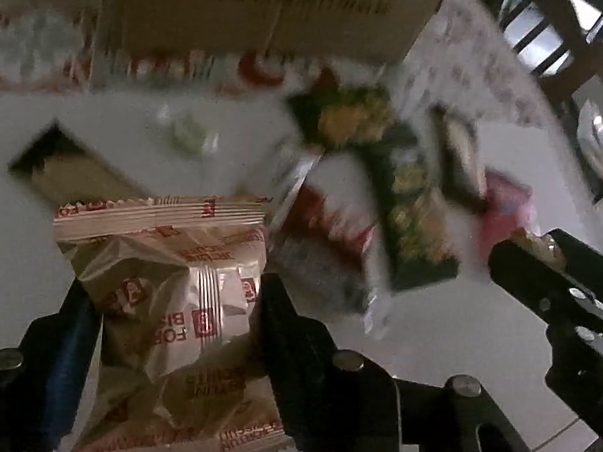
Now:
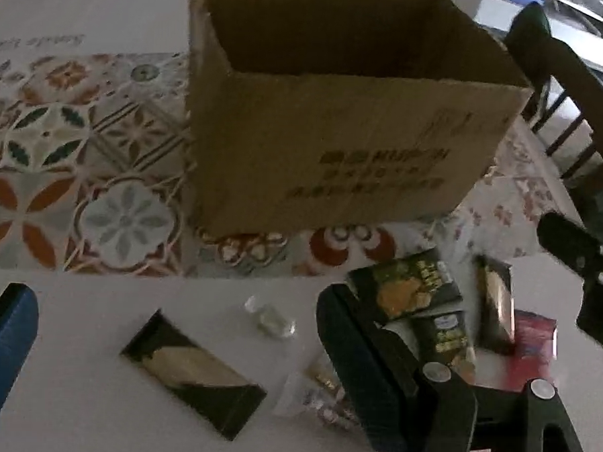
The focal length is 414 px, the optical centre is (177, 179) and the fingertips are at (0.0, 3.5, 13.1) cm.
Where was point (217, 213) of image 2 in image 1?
[124, 12]
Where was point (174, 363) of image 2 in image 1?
[63, 179]
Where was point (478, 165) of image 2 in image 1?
out of view
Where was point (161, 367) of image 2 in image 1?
[49, 183]
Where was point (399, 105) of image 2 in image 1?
out of view
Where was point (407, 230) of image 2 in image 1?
[352, 67]
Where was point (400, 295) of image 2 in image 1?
[345, 124]
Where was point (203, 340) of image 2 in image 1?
[107, 153]
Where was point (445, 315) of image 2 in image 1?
[402, 150]
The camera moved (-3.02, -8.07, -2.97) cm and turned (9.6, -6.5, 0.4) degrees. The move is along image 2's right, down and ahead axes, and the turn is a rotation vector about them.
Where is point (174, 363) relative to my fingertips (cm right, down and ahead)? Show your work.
Same point in image 1: (63, 179)
Lens distortion: too large to triangulate
Estimated depth ~ 24.1 cm
Right of the camera ~ -0.2 cm
Down from the camera ~ 11.6 cm
From the fingertips = (right, down, depth) - fingertips = (-0.2, 11.6, 24.1) - (0.0, 3.5, 13.1) = (-0.2, 8.1, 11.0) cm
Between the fingers? no
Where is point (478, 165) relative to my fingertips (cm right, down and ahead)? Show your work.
Same point in image 1: out of view, so can't triangulate
Estimated depth ~ 25.5 cm
Right of the camera ~ 23.0 cm
Down from the camera ~ -1.0 cm
From the fingertips = (right, down, depth) - fingertips = (23.0, -1.0, 25.5) - (0.0, 3.5, 13.1) = (23.0, -4.5, 12.4) cm
Between the fingers? no
